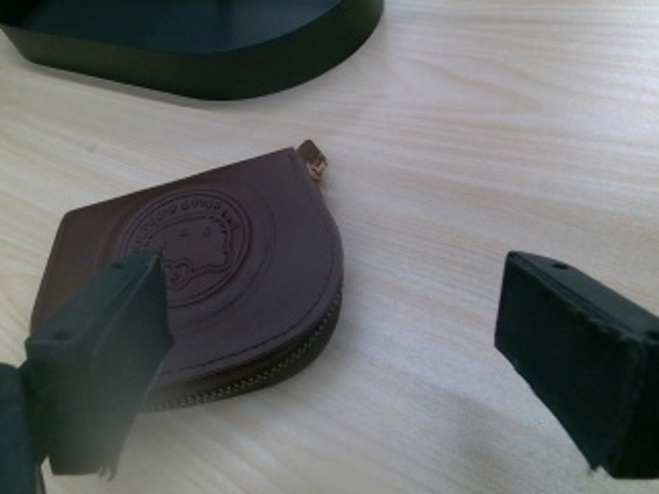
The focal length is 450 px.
Q: Not the pixel distance, the real one: how far is the point at (431,56) from the point at (429,31)? Give it in mm. Roughly is fine.
A: 21
Q: Guess how far the point at (561,237) is from the lens. Give it in mm. Roughly is fine.
A: 164
Q: Measure how far the point at (283,460) and the point at (538,324) are from each other. Give it in mm. Roughly is fine.
A: 88
Q: Find the depth of the point at (538,324). Give it in mm. Roughly is fine.
A: 87
Q: Find the distance between the point at (44,385) and the point at (587,184). Give it in mm. Roughly is fine.
A: 183
Q: Give me the range from the camera to the point at (44,385). Give it in mm. Roughly is fine.
A: 61
Q: i need the depth for the point at (431,56)
Give it in mm. Roughly is fine.
A: 229
